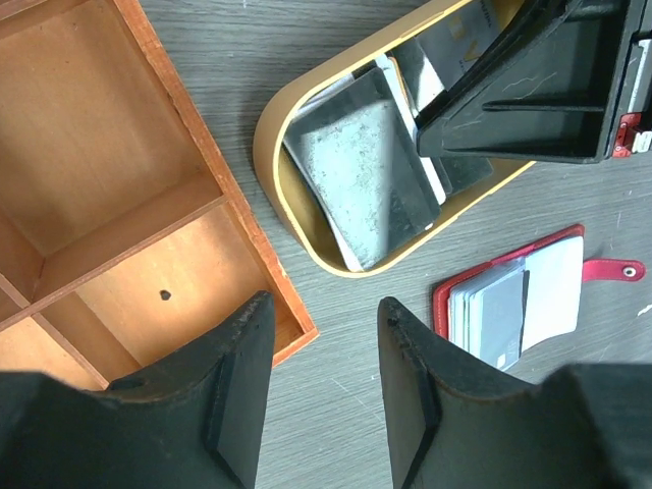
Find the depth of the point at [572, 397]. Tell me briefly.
35 mm from the camera.
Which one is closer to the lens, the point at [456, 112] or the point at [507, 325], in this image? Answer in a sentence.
That would be the point at [456, 112].
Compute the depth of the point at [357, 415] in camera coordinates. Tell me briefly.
About 329 mm.
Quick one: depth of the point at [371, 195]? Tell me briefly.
Looks like 222 mm.
